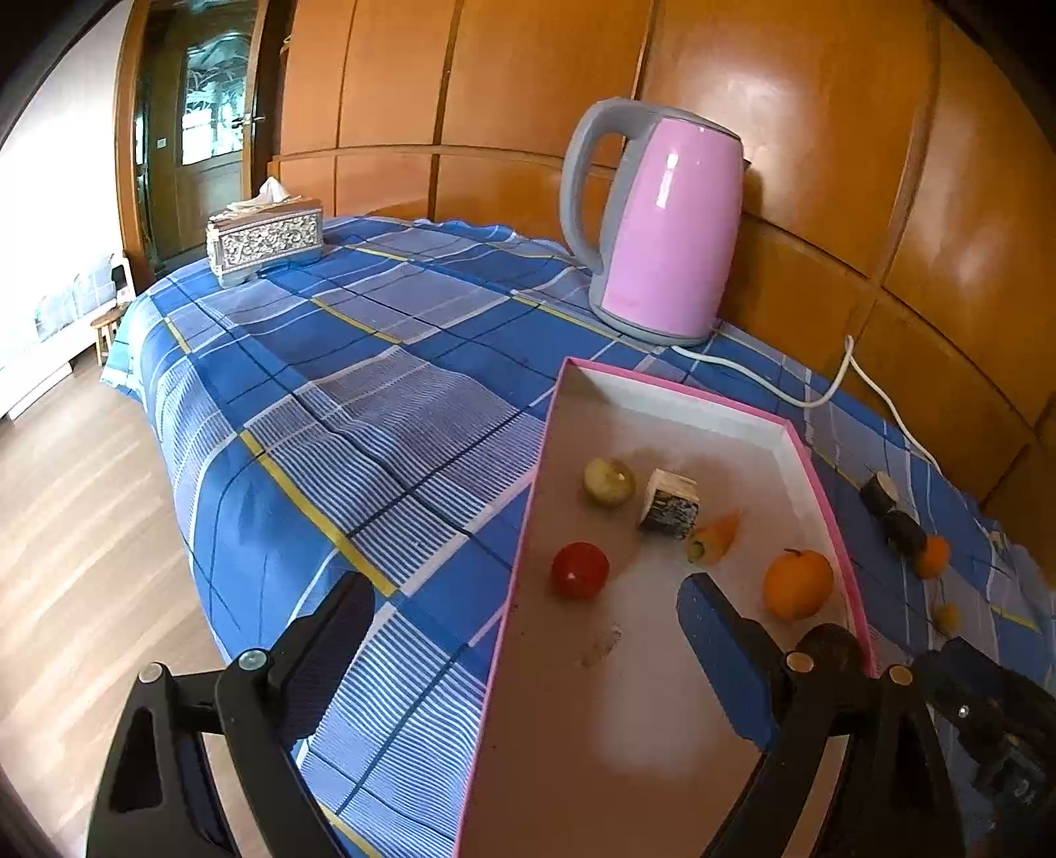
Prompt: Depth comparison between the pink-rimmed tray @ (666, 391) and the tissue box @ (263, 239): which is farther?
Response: Between the tissue box @ (263, 239) and the pink-rimmed tray @ (666, 391), the one that lies farther from the camera is the tissue box.

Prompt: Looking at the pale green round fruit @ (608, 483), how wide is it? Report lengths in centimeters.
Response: For the pale green round fruit @ (608, 483), the width is 2.9 cm.

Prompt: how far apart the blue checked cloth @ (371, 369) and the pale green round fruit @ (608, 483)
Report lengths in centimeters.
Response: The Euclidean distance from the blue checked cloth @ (371, 369) to the pale green round fruit @ (608, 483) measures 20.2 cm.

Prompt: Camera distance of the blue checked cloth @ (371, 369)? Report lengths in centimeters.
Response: The blue checked cloth @ (371, 369) appears at a camera distance of 29.4 cm.

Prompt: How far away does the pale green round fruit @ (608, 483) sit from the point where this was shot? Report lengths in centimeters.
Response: Measured from the camera, the pale green round fruit @ (608, 483) is 20.6 cm away.

